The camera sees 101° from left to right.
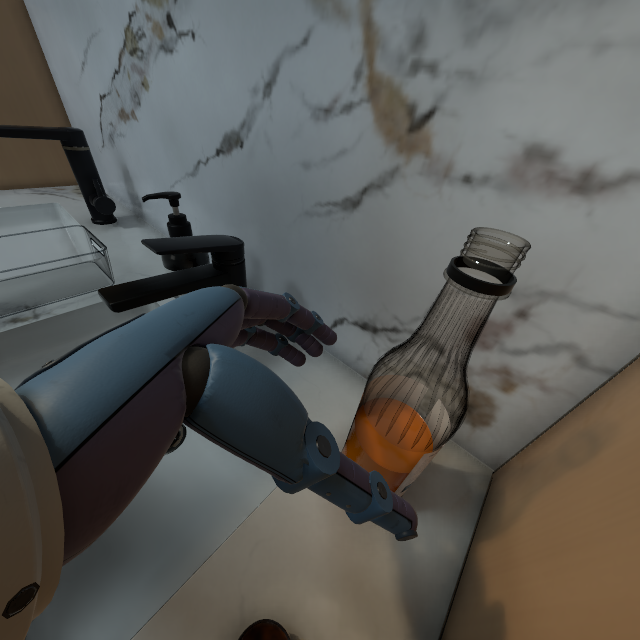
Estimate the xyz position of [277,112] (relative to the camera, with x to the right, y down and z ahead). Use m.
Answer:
(-0.052, -0.253, 0.321)

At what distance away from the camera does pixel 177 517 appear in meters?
0.349

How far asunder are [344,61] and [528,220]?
0.221 meters

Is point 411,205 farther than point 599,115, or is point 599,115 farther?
point 411,205

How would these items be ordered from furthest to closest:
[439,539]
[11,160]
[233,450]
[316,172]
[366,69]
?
[11,160], [316,172], [439,539], [366,69], [233,450]

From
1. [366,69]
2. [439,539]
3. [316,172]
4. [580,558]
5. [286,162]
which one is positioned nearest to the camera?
[580,558]

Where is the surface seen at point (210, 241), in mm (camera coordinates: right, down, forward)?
(-140, -101, 337)

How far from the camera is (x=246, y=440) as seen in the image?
3.31 inches

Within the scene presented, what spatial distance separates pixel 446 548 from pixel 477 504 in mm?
64

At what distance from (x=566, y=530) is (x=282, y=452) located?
0.634ft

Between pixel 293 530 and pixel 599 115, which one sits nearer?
pixel 599 115

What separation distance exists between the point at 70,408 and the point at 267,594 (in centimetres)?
26.8

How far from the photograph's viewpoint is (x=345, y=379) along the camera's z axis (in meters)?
0.407

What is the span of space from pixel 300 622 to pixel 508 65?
0.441 meters

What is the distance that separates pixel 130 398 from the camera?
0.061m

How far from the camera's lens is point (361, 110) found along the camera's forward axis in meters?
0.255

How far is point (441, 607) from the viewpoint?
0.225 m

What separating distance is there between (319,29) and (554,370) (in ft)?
1.265

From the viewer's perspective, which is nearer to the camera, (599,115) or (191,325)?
(191,325)

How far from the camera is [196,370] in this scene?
0.079 m

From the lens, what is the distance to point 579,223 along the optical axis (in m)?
0.188

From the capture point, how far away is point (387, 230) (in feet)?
0.943

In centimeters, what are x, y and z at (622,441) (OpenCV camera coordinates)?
(18.4, 7.4, 16.0)
